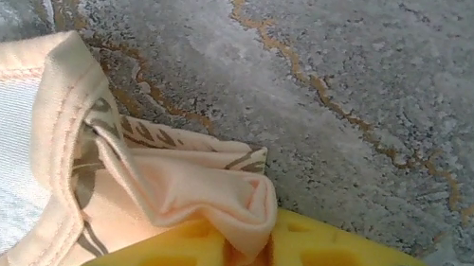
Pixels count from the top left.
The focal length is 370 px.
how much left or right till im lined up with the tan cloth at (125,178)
0.028 m left

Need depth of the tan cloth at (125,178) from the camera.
0.084 m

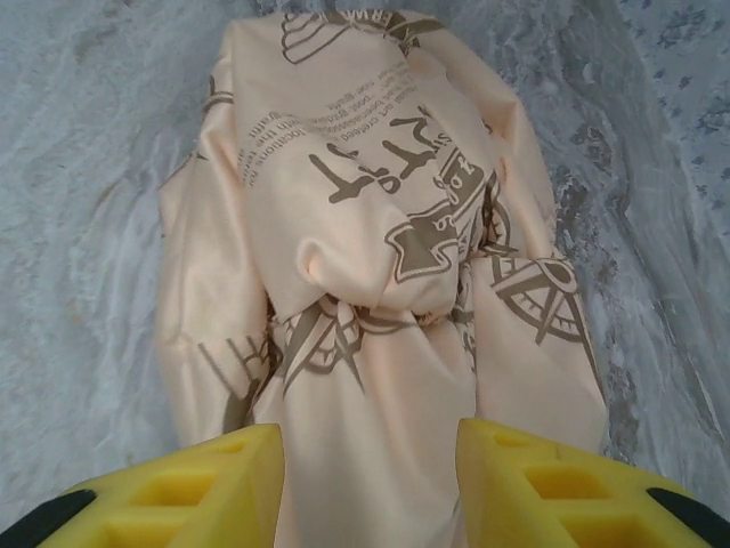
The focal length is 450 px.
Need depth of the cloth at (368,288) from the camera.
0.151 m

